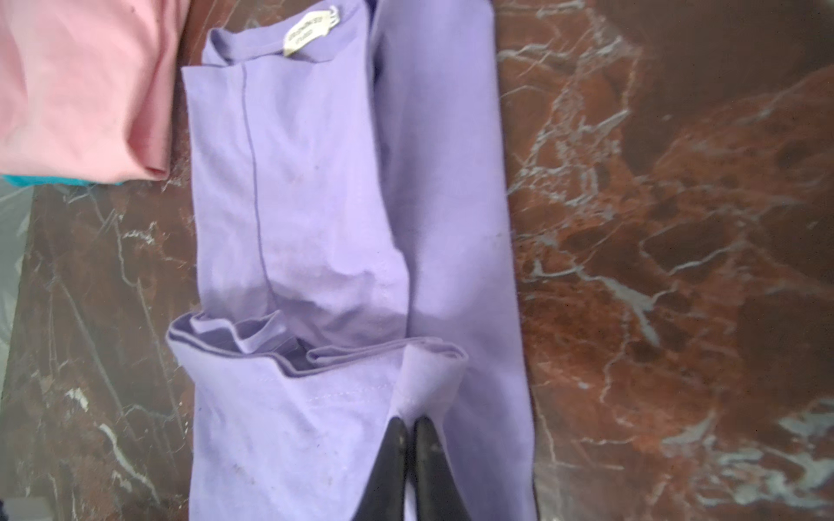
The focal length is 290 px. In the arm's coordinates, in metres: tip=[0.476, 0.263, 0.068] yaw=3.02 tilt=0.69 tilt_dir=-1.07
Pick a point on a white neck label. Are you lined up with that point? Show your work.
White neck label: at (311, 33)
Going straight down, the gripper lands at: (452, 379)
Error right in the picture ≈ -0.080 m
Error up in the picture ≈ 0.186 m
Picture right, in the arm's axes = (cos(yaw), sin(yaw)) = (cos(3.02), sin(3.02)) = (-0.993, 0.121)
Picture up, in the arm's axes = (-sin(yaw), cos(yaw)) = (-0.121, -0.993)
Move = error right × picture right + error up × picture up = -0.080 × (-0.993, 0.121) + 0.186 × (-0.121, -0.993) = (0.057, -0.194) m
New position = tip + move = (0.476, 0.263) + (0.057, -0.194) = (0.533, 0.069) m
Length of the move = √(0.057² + (-0.194)²) = 0.202 m
Lined up (within 0.02 m)? 0.202 ≥ 0.02, so no
